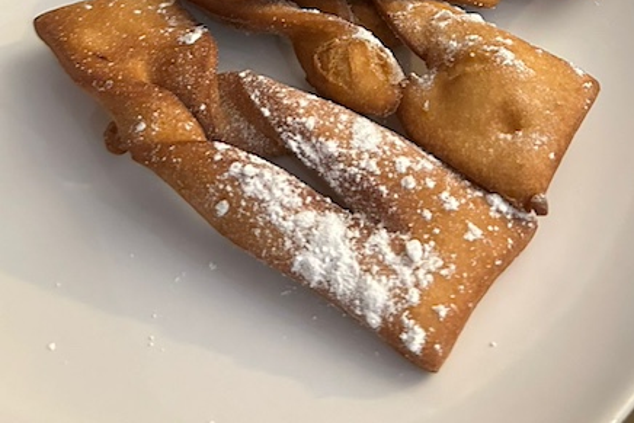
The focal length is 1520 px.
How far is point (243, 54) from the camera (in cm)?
42.9
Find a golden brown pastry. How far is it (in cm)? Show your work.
Location: (271, 207)
Edge pixels: (44, 15), (476, 298)
Size in the image = sqrt((476 - 44)^2 + (298 - 15)^2) = 516 px
Physical size: about 13.0 cm
Depth = focal length * physical size / size in the image = 1520 * 13.0 / 516 = 38.3 cm
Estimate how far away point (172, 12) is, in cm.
42.2
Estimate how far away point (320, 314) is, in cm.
37.9
